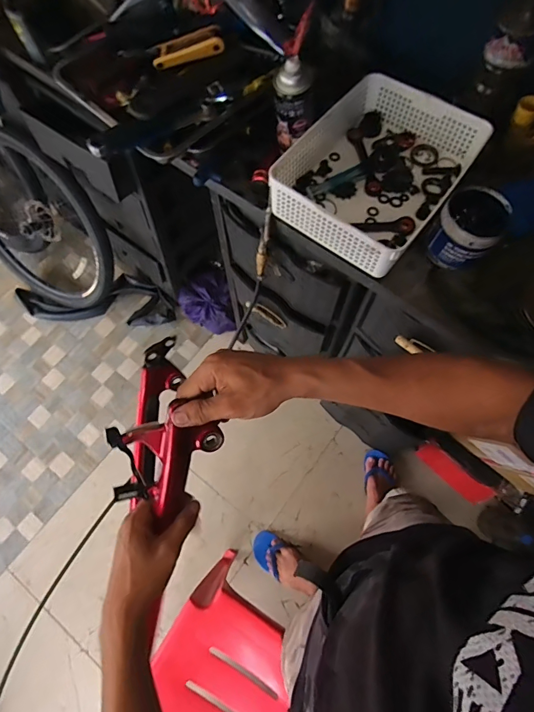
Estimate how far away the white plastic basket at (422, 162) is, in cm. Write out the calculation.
Edges: (425, 93), (315, 242)
Actual size ~ 31.6 cm
Size in the image = sqrt((425 - 315)**2 + (242 - 93)**2) = 185 px
Focal length ~ 400 px
Depth = focal length * actual size / size in the image = 400 * 31.6 / 185 = 68.3 cm
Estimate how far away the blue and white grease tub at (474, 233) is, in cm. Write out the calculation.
Edges: (487, 187), (453, 269)
Actual size ~ 14.4 cm
Size in the image = sqrt((487 - 453)**2 + (269 - 187)**2) = 89 px
Depth = focal length * actual size / size in the image = 400 * 14.4 / 89 = 64.7 cm
